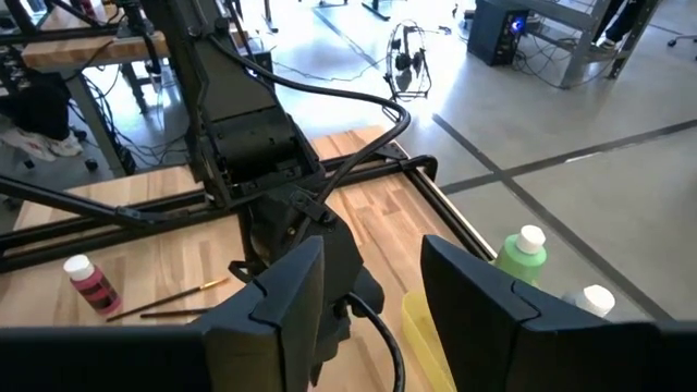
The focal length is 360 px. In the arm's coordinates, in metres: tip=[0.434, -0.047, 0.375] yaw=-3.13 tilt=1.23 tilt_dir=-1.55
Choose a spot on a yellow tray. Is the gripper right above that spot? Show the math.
Yellow tray: pixel (415, 298)
Where the gripper would land: below the picture
Gap right in the picture ≈ 0.068 m
Gap up in the picture ≈ 0.197 m
Picture right, in the arm's axes = (cos(yaw), sin(yaw)) = (cos(-3.13), sin(-3.13)) = (-1.000, -0.012)
Picture up, in the arm's axes = (-sin(yaw), cos(yaw)) = (0.012, -1.000)
Move = gap right × picture right + gap up × picture up = 0.068 × (-1.000, -0.012) + 0.197 × (0.012, -1.000) = (-0.066, -0.198) m
New position = tip + move = (0.434, -0.047) + (-0.066, -0.198) = (0.368, -0.245) m
Length of the move = √((-0.066)² + (-0.198)²) = 0.209 m
Lined up (within 0.02 m)? 0.209 ≥ 0.02, so no
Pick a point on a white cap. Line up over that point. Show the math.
White cap: pixel (530, 240)
Where the gripper would land: below the picture
Gap right in the picture ≈ 0.194 m
Gap up in the picture ≈ 0.205 m
Picture right, in the arm's axes = (cos(yaw), sin(yaw)) = (cos(-3.13), sin(-3.13)) = (-1.000, -0.012)
Picture up, in the arm's axes = (-sin(yaw), cos(yaw)) = (0.012, -1.000)
Move = gap right × picture right + gap up × picture up = 0.194 × (-1.000, -0.012) + 0.205 × (0.012, -1.000) = (-0.192, -0.207) m
New position = tip + move = (0.434, -0.047) + (-0.192, -0.207) = (0.242, -0.254) m
Length of the move = √((-0.192)² + (-0.207)²) = 0.282 m
Lined up before moving (within 0.02 m)? 0.282 ≥ 0.02, so no
